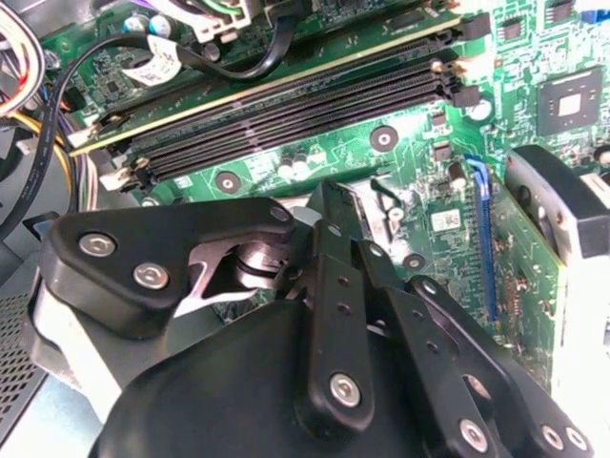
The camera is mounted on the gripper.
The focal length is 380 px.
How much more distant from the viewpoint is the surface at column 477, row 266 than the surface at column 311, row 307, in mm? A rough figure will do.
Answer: Roughly 122 millimeters
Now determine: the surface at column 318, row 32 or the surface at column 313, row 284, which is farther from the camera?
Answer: The surface at column 318, row 32
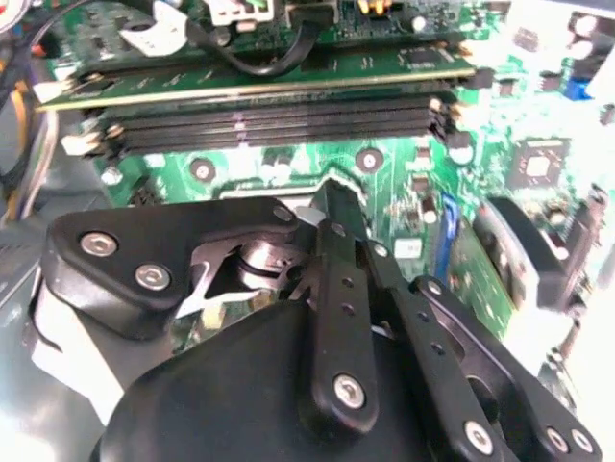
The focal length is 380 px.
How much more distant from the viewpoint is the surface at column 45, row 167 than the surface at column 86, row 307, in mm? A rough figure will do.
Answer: Roughly 100 millimeters
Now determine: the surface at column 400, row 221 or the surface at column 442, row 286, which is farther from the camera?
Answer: The surface at column 400, row 221
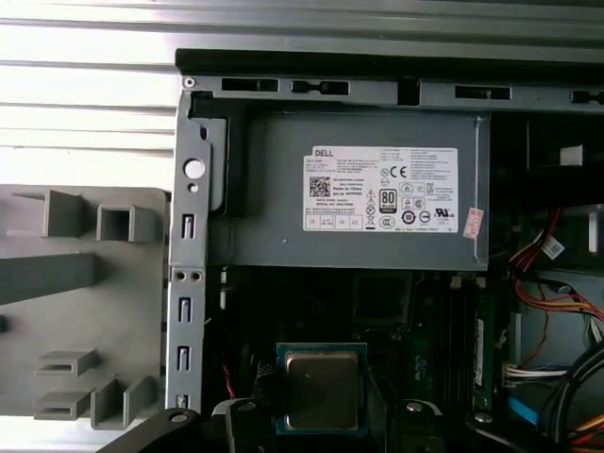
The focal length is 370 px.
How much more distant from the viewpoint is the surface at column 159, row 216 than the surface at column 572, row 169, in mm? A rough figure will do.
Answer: Roughly 145 millimeters
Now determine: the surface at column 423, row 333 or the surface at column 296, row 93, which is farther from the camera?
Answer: The surface at column 423, row 333
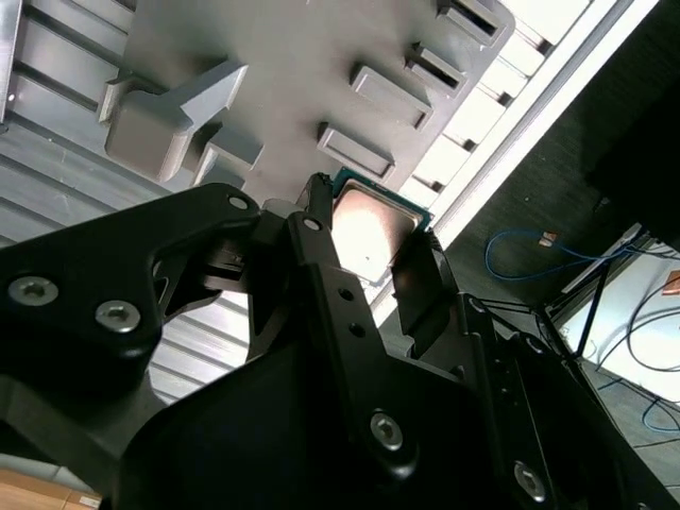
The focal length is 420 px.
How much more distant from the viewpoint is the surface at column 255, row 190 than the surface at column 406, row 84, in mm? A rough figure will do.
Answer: Roughly 46 millimeters
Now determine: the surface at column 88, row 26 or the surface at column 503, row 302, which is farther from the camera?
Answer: The surface at column 503, row 302
